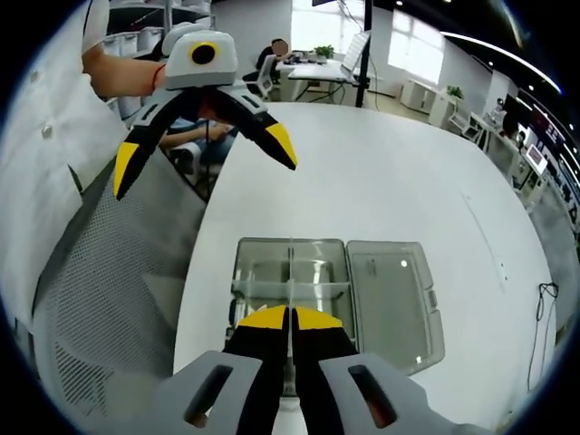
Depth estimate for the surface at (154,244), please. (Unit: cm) 19.9 centimetres
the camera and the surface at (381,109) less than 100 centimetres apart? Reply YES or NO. NO
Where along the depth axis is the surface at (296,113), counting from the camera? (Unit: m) 0.539 metres
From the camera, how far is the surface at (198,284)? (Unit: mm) 213 millimetres
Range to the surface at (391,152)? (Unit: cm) 41.3 centimetres
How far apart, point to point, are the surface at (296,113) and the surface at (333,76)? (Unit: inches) 10.7 inches
